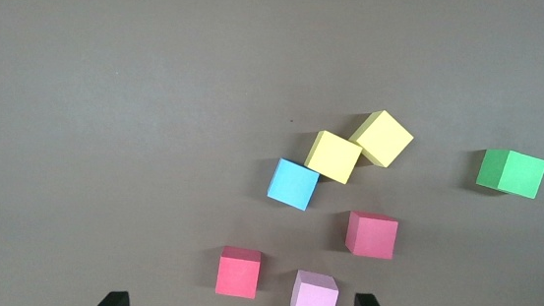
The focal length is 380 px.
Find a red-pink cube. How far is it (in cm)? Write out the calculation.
Position in the image: (371, 238)
Endpoints: (368, 256), (374, 214)
Size in the image = sqrt((374 - 368)**2 + (256 - 214)**2) = 42 px
Physical size ~ 6.4 cm
Depth = focal length * physical size / size in the image = 380 * 6.4 / 42 = 57.9 cm
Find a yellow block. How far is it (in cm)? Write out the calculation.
Position in the image: (333, 155)
Endpoints: (311, 147), (353, 166)
Size in the image = sqrt((353 - 311)**2 + (166 - 147)**2) = 46 px
Physical size ~ 6.9 cm
Depth = focal length * physical size / size in the image = 380 * 6.9 / 46 = 57.0 cm
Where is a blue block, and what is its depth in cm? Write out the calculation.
Position in the image: (292, 187)
Endpoints: (274, 176), (312, 192)
Size in the image = sqrt((312 - 274)**2 + (192 - 176)**2) = 41 px
Physical size ~ 6.1 cm
Depth = focal length * physical size / size in the image = 380 * 6.1 / 41 = 56.5 cm
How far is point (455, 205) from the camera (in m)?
0.634
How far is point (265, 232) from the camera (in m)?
0.636
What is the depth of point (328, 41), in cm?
61.1
